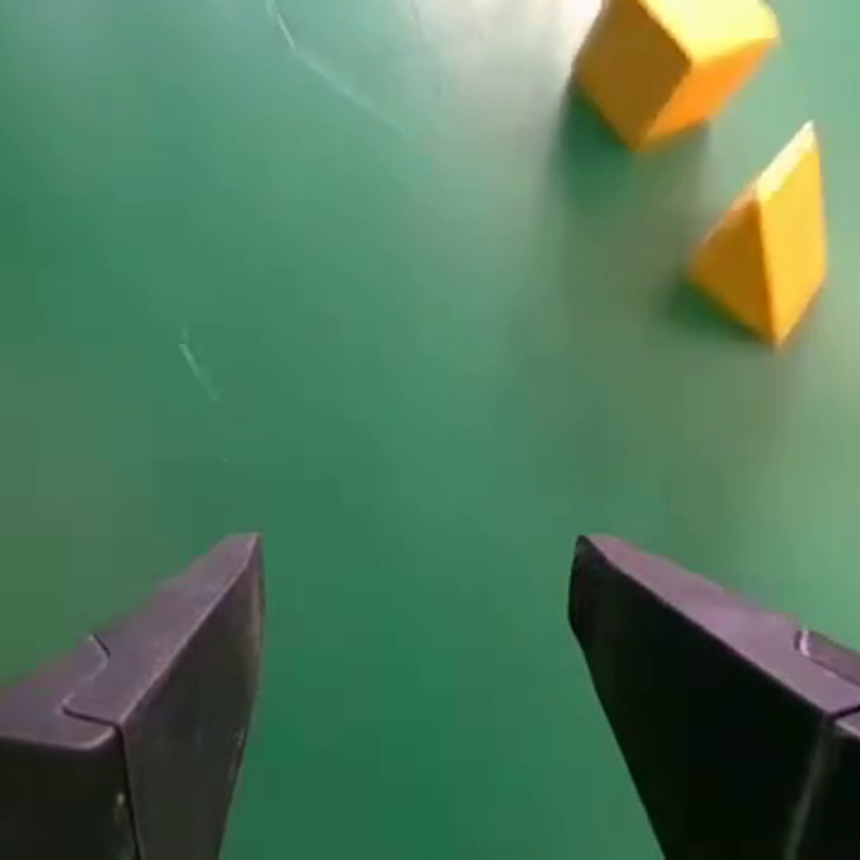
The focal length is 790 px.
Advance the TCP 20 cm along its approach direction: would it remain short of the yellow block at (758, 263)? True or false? False.
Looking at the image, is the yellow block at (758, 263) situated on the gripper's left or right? Right.
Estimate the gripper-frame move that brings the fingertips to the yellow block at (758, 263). Right 8.1 cm, up 2.9 cm and forward 8.6 cm.
